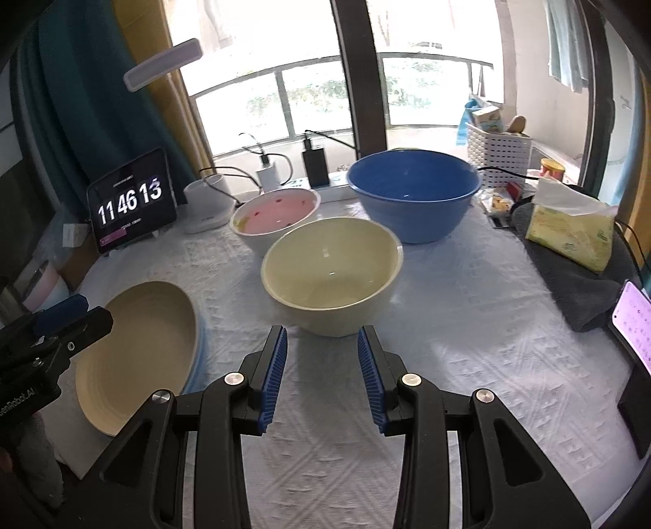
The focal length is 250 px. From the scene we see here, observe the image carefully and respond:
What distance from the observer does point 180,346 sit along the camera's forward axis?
0.735 ft

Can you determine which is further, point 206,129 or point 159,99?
point 206,129

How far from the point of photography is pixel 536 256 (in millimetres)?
222

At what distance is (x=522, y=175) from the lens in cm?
29.5

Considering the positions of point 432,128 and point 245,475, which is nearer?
point 245,475

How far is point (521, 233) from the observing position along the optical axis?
24.9 cm

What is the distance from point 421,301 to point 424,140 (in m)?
1.67

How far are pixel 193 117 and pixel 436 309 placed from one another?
0.54m

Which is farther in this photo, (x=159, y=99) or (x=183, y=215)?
(x=183, y=215)

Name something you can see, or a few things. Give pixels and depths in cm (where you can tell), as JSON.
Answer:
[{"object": "white textured tablecloth", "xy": [468, 338], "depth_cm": 19.0}, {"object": "tissue pack", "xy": [570, 232]}, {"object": "blue bowl", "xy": [413, 195]}, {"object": "cream bowl", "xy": [332, 273], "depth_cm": 26.8}, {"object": "pink-lined bowl", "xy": [277, 218], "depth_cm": 36.5}, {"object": "phone", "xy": [633, 322]}]

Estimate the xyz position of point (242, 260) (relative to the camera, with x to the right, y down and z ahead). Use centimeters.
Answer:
(-11.0, -0.8, 33.8)

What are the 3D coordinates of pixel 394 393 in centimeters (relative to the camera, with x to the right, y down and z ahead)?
(2.4, 4.2, 7.2)

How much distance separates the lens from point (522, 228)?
0.809ft

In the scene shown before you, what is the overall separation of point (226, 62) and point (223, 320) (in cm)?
199.0

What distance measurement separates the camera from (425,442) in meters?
0.05

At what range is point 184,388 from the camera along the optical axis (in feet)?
0.55

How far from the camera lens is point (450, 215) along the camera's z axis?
9.08 inches

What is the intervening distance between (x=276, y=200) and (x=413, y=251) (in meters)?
0.21
